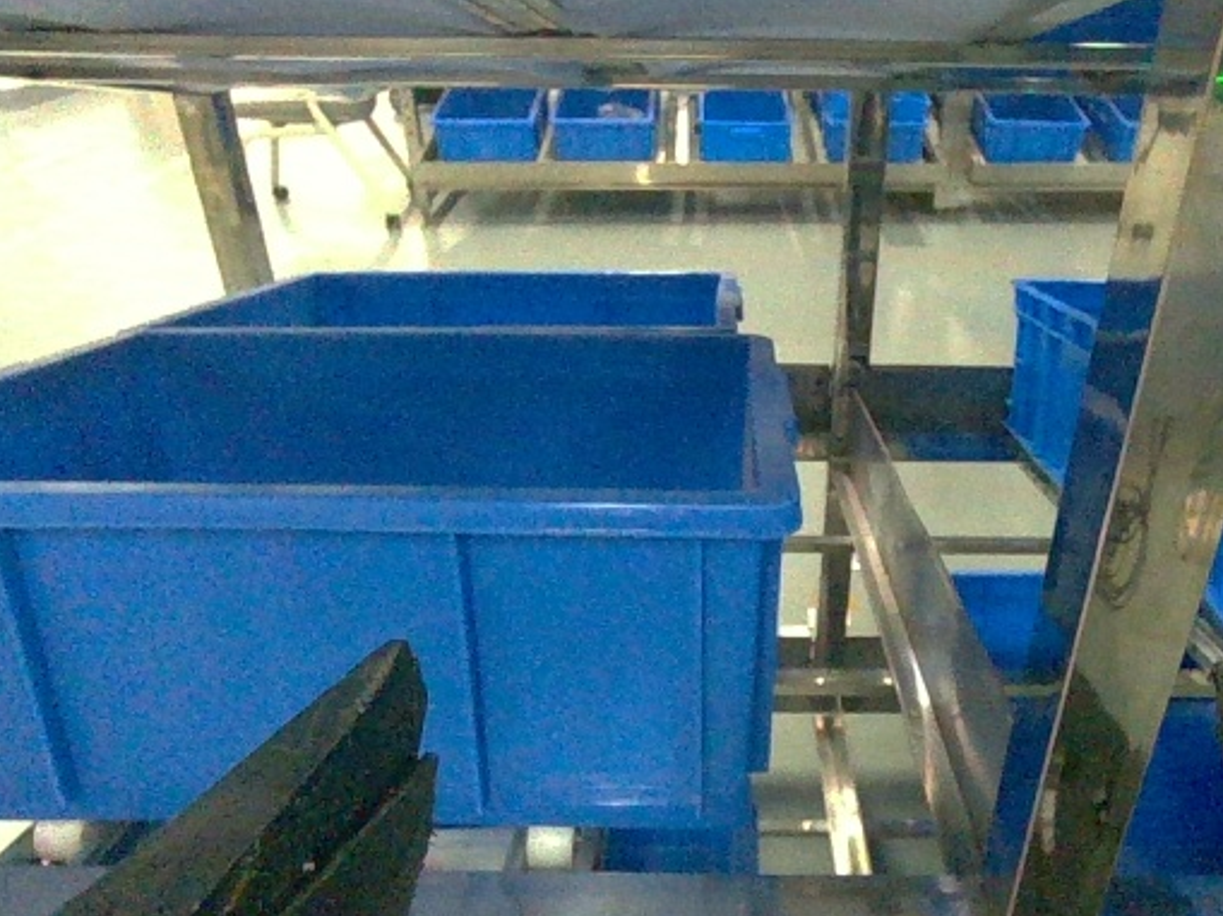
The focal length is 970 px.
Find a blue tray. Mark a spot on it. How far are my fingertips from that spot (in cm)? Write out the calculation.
Where the fingertips would meet: at (830, 676), depth ≈ 10.0 cm
Blue tray: at (376, 296), depth ≈ 104.7 cm
Forward = object depth - fingertip depth = 104.7 - 10.0 = 94.7 cm
Right of the fingertips ≈ -40.8 cm
Down from the fingertips ≈ -19.6 cm
Distance = √(forward² + right² + down²) = √(94.7² + (-40.8)² + (-19.6)²) = 105.0 cm
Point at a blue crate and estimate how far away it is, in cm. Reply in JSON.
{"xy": [205, 518], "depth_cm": 38.3}
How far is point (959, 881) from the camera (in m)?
0.431
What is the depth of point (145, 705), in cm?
42.8
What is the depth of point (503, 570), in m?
0.400
